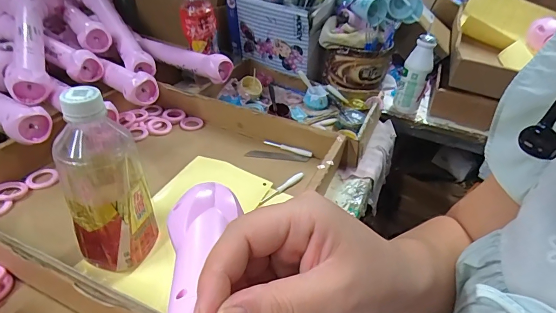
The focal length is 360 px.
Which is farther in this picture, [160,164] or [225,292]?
[160,164]

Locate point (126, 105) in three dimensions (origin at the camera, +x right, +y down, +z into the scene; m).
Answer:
(-0.244, -0.083, 0.583)

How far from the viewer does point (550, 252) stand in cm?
20.3

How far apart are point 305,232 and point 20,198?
425mm

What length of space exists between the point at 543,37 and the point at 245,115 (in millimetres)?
678

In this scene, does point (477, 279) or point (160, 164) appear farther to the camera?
point (160, 164)

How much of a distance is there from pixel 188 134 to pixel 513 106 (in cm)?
46.3

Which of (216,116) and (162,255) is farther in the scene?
(216,116)

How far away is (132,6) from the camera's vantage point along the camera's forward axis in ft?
2.59

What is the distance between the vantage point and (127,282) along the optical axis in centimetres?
35.7

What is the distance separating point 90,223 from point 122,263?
59 millimetres

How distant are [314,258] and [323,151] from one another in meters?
0.39

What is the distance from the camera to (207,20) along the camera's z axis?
0.61 m

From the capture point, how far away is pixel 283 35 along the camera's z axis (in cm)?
66.2

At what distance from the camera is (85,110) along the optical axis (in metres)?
0.28

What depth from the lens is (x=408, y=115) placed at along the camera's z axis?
696 millimetres

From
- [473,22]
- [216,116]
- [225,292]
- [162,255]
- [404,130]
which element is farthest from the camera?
[473,22]

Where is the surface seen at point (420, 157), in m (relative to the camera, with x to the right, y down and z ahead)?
(0.383, 0.001, 0.956)

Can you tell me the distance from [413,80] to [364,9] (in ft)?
0.52

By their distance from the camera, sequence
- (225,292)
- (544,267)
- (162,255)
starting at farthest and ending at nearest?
(162,255) → (544,267) → (225,292)

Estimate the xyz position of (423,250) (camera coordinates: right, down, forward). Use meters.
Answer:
(0.095, 0.061, 0.235)

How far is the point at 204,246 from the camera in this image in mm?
206

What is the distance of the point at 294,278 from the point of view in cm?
16.2
